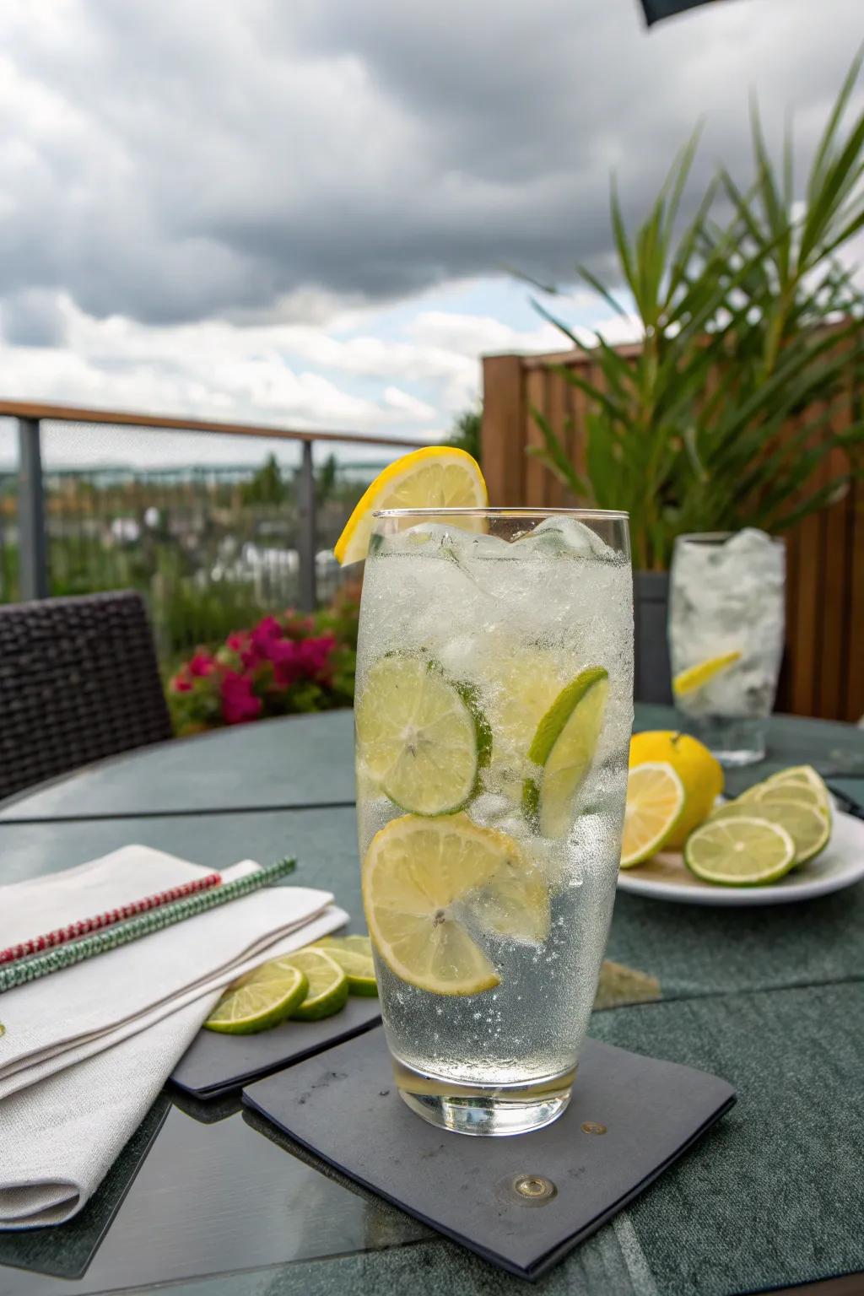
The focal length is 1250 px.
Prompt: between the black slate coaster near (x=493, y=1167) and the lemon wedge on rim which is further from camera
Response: lemon wedge on rim

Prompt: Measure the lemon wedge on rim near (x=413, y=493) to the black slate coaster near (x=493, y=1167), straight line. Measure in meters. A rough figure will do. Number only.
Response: 0.17

